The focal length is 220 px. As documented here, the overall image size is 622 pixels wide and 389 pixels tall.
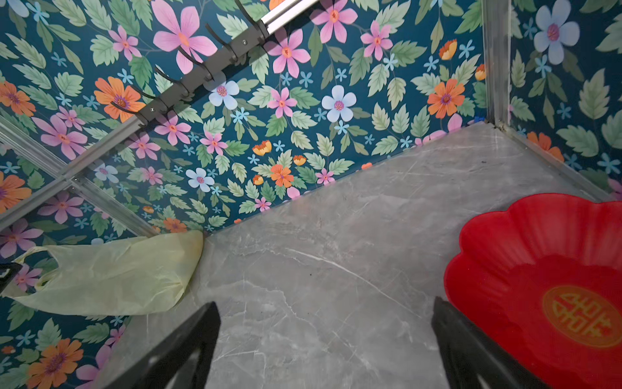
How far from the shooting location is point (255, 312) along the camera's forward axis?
46.4 cm

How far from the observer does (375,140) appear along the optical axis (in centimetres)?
58.4

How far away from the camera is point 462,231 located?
0.317 meters

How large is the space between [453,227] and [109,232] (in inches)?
40.41

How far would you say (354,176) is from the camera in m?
0.618

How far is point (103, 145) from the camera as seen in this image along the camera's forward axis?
0.600 m

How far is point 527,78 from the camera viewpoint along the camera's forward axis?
40.9 centimetres

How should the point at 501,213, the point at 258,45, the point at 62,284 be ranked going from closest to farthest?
1. the point at 501,213
2. the point at 258,45
3. the point at 62,284

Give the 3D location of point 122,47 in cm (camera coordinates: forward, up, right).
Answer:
(47.8, 29.2, -43.7)

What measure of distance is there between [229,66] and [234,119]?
0.385 feet

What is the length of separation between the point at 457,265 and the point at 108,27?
0.773 metres

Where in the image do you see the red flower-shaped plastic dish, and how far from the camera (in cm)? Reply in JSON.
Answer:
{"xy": [538, 236], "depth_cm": 29.2}

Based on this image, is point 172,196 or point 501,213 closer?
point 501,213

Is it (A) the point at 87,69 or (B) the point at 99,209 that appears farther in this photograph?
(B) the point at 99,209

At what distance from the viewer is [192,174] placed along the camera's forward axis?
686 millimetres

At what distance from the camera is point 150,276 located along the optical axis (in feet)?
1.942

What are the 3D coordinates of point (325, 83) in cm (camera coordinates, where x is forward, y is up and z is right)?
(50.8, 23.2, 1.3)

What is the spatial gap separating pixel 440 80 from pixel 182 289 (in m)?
0.831
